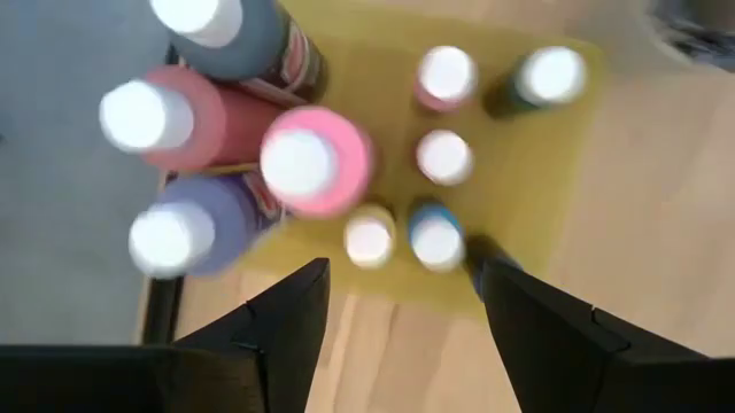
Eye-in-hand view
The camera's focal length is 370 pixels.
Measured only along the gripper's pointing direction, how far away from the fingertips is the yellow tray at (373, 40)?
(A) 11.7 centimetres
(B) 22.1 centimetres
B

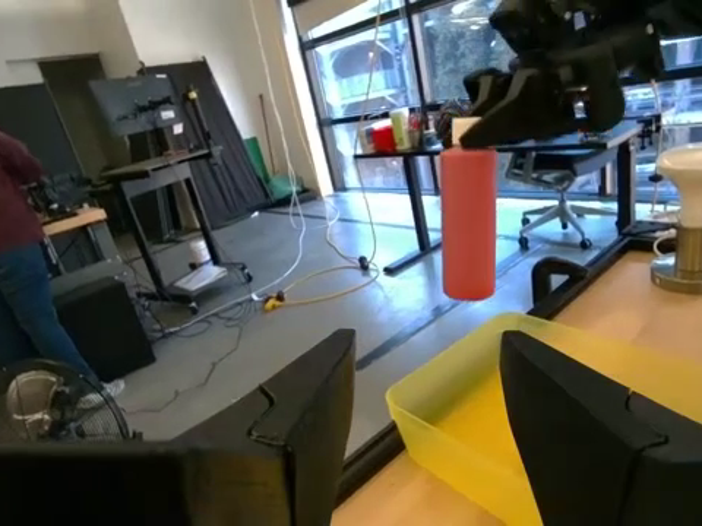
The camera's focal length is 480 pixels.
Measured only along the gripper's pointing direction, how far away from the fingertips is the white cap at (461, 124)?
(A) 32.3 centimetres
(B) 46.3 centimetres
A

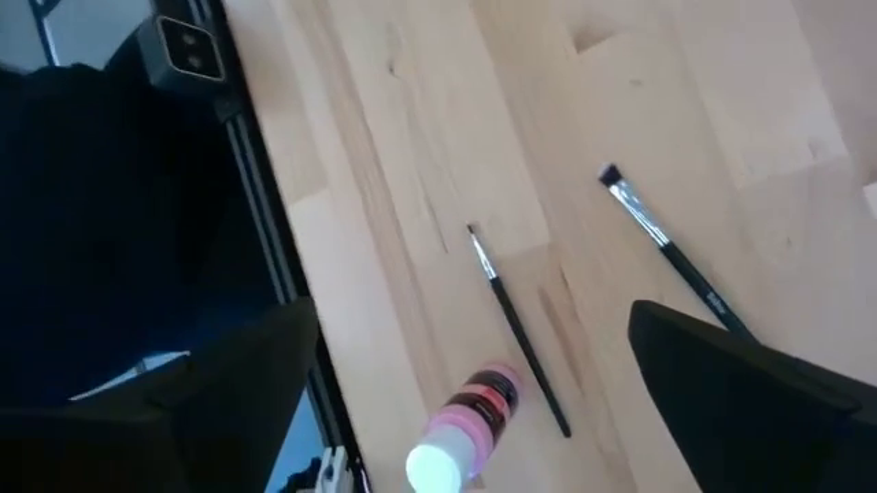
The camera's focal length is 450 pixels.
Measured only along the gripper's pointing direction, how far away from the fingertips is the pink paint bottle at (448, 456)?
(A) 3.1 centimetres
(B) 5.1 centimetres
B

